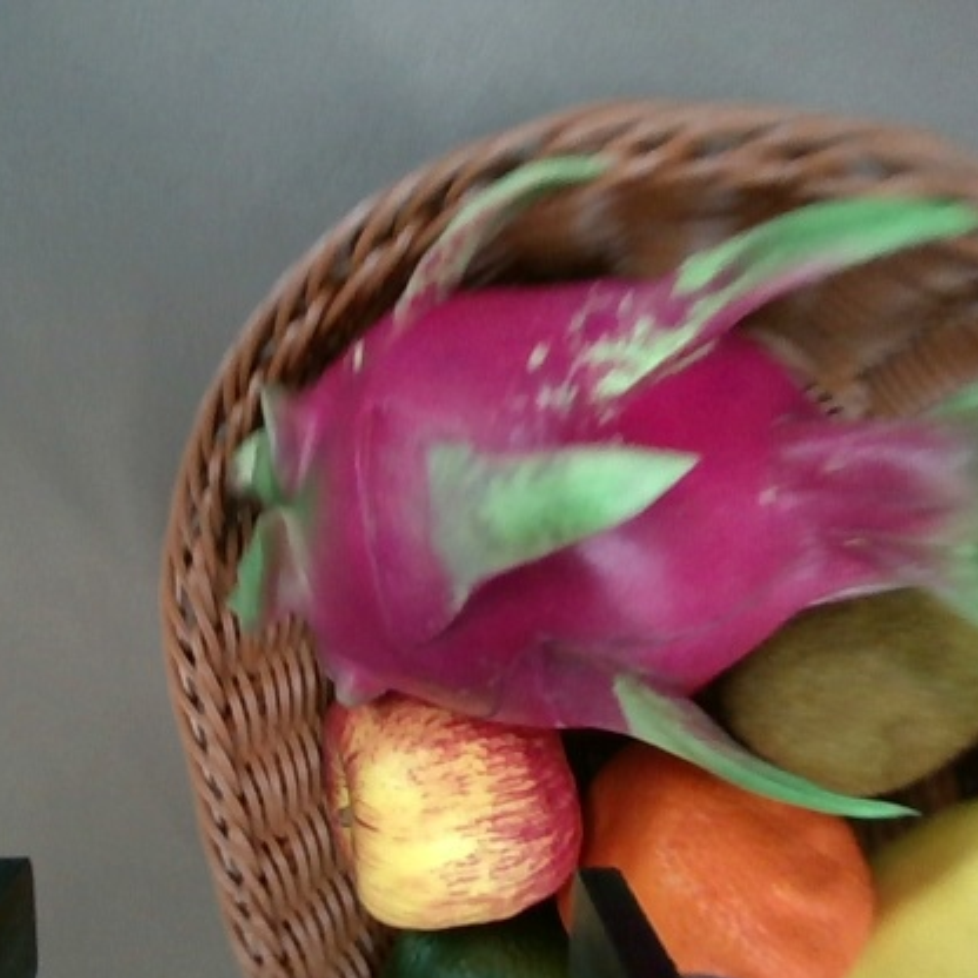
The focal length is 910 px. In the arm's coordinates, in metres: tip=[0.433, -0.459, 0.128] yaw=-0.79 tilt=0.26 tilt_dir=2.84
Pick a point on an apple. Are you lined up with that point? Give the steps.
Apple: pixel (457, 809)
Spot straight below the gripper: (374, 786)
Offset right in the image ≈ 0.021 m
Offset up in the image ≈ -0.003 m
Image right, in the arm's axes = (cos(yaw), sin(yaw)) = (cos(-0.79), sin(-0.79)) = (0.704, -0.710)
Image up, in the arm's axes = (-sin(yaw), cos(yaw)) = (0.710, 0.704)
Move = offset right · image right + offset up · image up = 0.021 · (0.704, -0.710) + (-0.003) · (0.710, 0.704) = (0.013, -0.017) m
Goal = tip + move = (0.433, -0.459) + (0.013, -0.017) = (0.446, -0.476) m
Distance to move = √(0.013² + (-0.017)²) = 0.021 m
Lined up (within 0.02 m)? 0.021 ≥ 0.02, so no
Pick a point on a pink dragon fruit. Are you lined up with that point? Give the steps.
Pink dragon fruit: pixel (546, 499)
Spot straight below the gripper: (374, 786)
Offset right in the image ≈ 0.041 m
Offset up in the image ≈ 0.077 m
Image right, in the arm's axes = (cos(yaw), sin(yaw)) = (cos(-0.79), sin(-0.79)) = (0.704, -0.710)
Image up, in the arm's axes = (-sin(yaw), cos(yaw)) = (0.710, 0.704)
Move = offset right · image right + offset up · image up = 0.041 · (0.704, -0.710) + 0.077 · (0.710, 0.704) = (0.084, 0.025) m
Goal = tip + move = (0.433, -0.459) + (0.084, 0.025) = (0.517, -0.434) m
Distance to move = √(0.084² + 0.025²) = 0.088 m
Lined up (within 0.02 m)? 0.088 ≥ 0.02, so no
